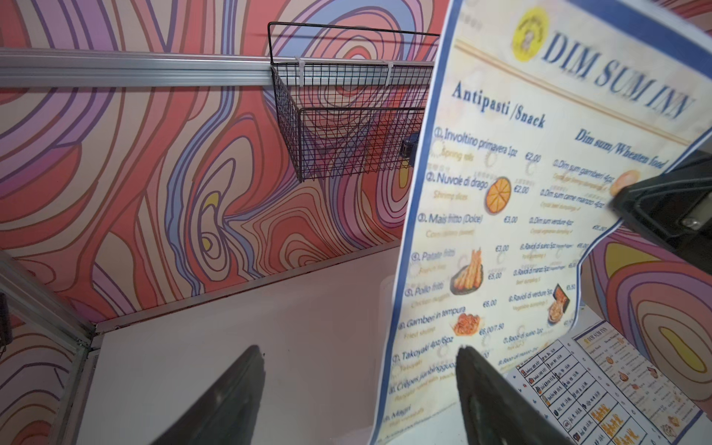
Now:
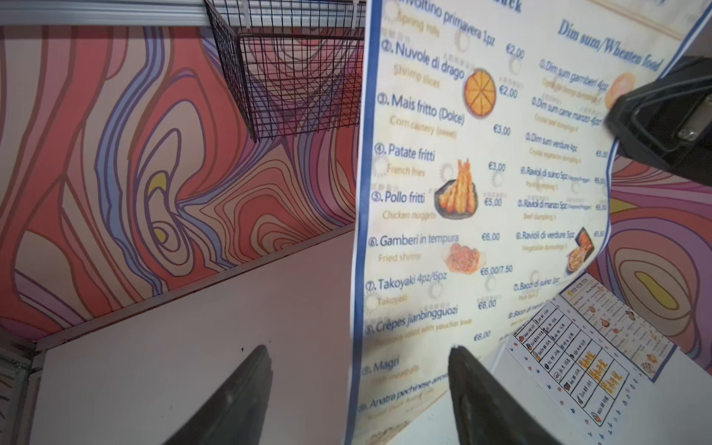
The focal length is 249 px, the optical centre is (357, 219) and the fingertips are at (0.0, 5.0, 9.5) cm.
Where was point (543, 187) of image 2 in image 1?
[535, 256]
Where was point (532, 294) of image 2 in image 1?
[518, 344]
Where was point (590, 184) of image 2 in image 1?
[572, 249]
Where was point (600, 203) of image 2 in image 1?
[572, 262]
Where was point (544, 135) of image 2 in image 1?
[546, 216]
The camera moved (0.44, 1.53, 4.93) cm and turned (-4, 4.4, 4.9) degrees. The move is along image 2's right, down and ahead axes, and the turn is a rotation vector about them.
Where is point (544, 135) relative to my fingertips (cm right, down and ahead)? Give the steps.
In image 1: (546, 216)
Lens distortion: small, but non-square pixels can throw off triangulation
Depth: about 14.6 cm
Right of the camera: about 11.0 cm
Down from the camera: about -4.6 cm
Offset = (right, down, depth) - fingertips = (11.0, -4.6, 14.6) - (0.0, 5.0, 9.5) = (11.0, -9.6, 5.1) cm
Between the fingers? no
